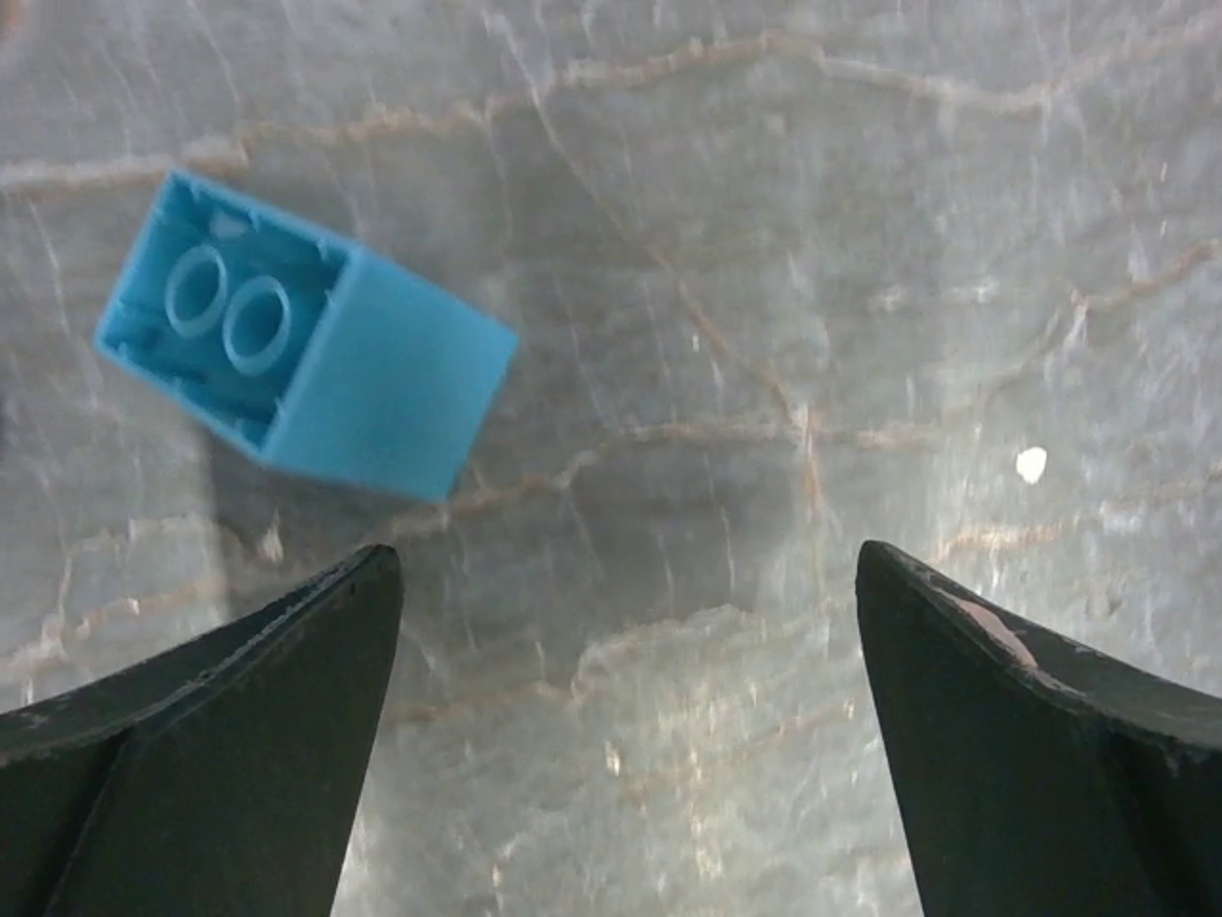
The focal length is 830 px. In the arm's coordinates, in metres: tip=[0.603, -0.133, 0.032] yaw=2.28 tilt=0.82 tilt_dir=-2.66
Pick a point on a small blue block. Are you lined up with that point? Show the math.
Small blue block: at (319, 344)
Spot straight below the gripper: (609, 549)
Error right in the image ≈ -0.047 m
Error up in the image ≈ 0.038 m
Image right, in the arm's axes = (cos(yaw), sin(yaw)) = (cos(2.28), sin(2.28)) = (-0.651, 0.759)
Image up, in the arm's axes = (-sin(yaw), cos(yaw)) = (-0.759, -0.651)
Move = error right × image right + error up × image up = -0.047 × (-0.651, 0.759) + 0.038 × (-0.759, -0.651) = (0.002, -0.060) m
New position = tip + move = (0.603, -0.133) + (0.002, -0.060) = (0.605, -0.193) m
Distance to move = √(0.002² + (-0.060)²) = 0.060 m
Lined up (within 0.02 m)? 0.060 ≥ 0.02, so no
